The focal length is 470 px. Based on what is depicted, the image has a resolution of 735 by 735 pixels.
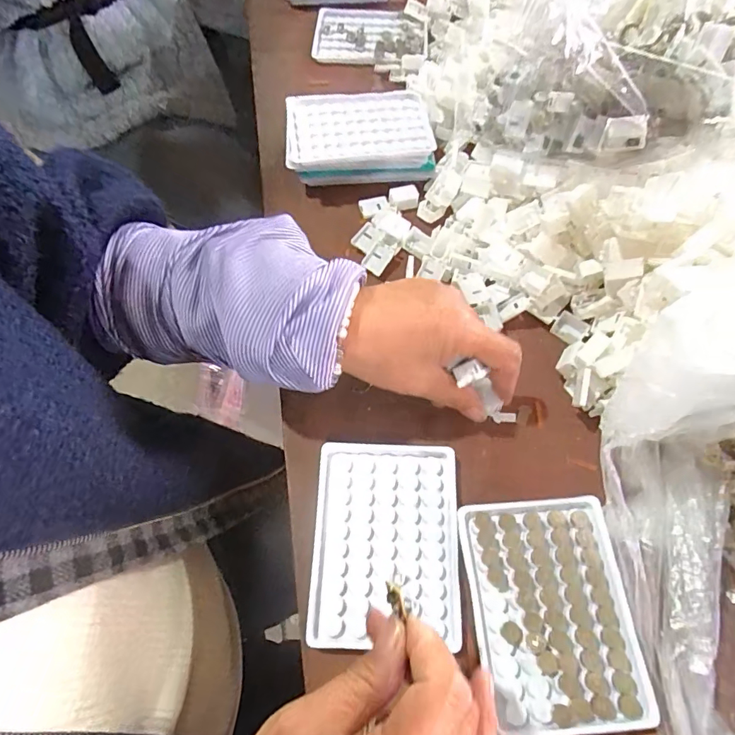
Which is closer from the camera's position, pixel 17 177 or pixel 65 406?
pixel 65 406

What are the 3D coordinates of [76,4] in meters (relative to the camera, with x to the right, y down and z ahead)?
(-0.387, -0.479, 0.665)

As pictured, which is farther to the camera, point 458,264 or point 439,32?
point 439,32

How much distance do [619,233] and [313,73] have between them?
0.397 meters

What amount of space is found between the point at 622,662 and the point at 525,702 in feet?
0.208

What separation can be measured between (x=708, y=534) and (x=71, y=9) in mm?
919

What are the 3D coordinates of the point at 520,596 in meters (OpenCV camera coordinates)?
(0.095, 0.143, 0.278)

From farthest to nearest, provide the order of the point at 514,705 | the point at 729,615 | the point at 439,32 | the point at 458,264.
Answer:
the point at 439,32
the point at 458,264
the point at 729,615
the point at 514,705

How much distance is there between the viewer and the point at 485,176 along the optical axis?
0.416 metres

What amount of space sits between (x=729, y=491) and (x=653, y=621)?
93 mm

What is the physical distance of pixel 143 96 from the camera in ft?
2.402

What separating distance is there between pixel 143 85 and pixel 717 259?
77.9cm

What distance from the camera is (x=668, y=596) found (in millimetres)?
264

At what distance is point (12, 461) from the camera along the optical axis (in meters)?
0.200

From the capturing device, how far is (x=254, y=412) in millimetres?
831

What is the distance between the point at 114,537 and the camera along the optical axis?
0.852 ft

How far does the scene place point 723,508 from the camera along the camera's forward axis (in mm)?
280

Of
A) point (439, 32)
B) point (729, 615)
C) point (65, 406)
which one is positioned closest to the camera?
point (65, 406)

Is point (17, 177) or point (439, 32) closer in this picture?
point (17, 177)

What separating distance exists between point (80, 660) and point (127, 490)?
87 millimetres

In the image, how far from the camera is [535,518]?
300 millimetres

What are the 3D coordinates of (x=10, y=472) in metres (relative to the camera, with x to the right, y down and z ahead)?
(-0.154, 0.046, 0.200)

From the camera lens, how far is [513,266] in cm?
38.5
